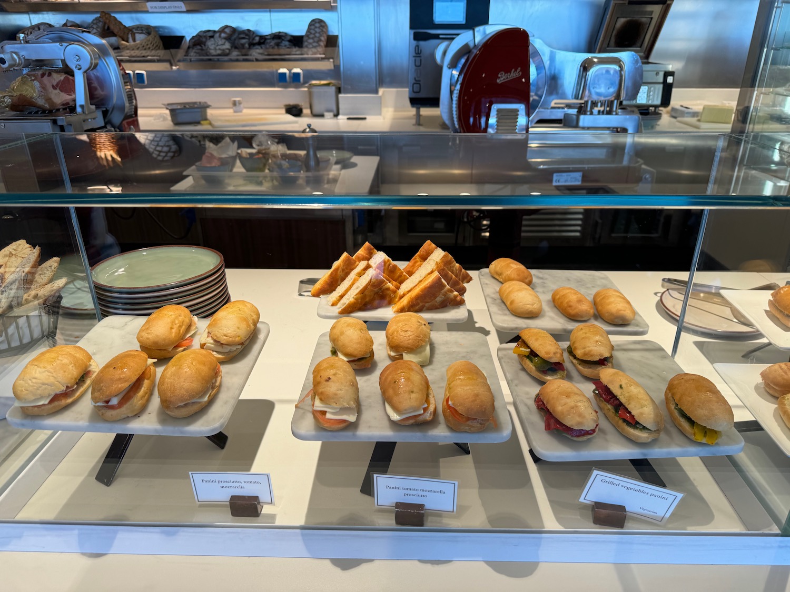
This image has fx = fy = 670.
Question: How far away from the viewer does the red meat slicer at pixel [532, 84] sit, in cm? Answer in a sentence.
Answer: It's roughly 201.7 cm from the lens.

Question: Of the stack of plates and the white rectangular platter at pixel [153, 412], which has the smaller depth? Answer in a sentence.
Answer: It looks like the white rectangular platter is nearer.

Question: Quick one: depth of the white serving tray at pixel [608, 437], in cm? Tell me briefly.
Answer: Somewhere near 88.6 cm.

Question: Between the stack of plates and the white serving tray at pixel [608, 437], which object is physically bigger? Tell me briefly.
Answer: Larger one: the white serving tray.

Question: how long the white rectangular platter at pixel [153, 412] is, in cm? Tell me briefly.
Answer: 33.0 cm end to end.

